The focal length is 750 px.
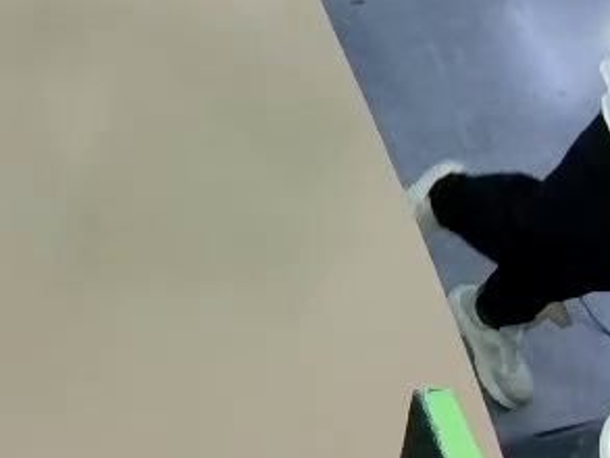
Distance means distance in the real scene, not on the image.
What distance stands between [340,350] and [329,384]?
1.28 inches

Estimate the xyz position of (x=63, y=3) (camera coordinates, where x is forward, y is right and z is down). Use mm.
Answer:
(730, -245, -236)

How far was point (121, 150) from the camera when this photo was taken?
678 millimetres

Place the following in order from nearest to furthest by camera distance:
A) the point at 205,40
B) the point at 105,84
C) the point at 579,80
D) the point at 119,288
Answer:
1. the point at 119,288
2. the point at 105,84
3. the point at 205,40
4. the point at 579,80

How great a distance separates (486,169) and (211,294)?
146.7 cm

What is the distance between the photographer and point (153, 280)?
0.64 m

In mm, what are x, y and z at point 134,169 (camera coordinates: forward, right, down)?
(674, -155, -54)

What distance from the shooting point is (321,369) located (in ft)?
2.13

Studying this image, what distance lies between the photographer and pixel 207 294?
64.5 cm

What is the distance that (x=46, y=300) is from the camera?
0.60 meters

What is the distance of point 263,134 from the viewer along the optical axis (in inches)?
28.85

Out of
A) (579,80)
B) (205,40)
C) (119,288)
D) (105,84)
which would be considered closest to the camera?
(119,288)

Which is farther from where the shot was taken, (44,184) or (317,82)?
(317,82)

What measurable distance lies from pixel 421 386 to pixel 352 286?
0.365 ft

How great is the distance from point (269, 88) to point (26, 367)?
36.9 cm

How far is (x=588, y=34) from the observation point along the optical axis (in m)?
2.39

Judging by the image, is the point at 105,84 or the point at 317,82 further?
the point at 317,82

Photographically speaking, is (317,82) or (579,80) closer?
(317,82)

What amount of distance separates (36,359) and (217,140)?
270 millimetres

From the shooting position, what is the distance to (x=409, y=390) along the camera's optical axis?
26.25 inches

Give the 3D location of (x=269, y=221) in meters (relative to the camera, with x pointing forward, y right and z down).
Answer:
(0.695, -0.032, -0.007)

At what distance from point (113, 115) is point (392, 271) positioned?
0.30 meters

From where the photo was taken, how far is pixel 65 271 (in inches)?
24.16
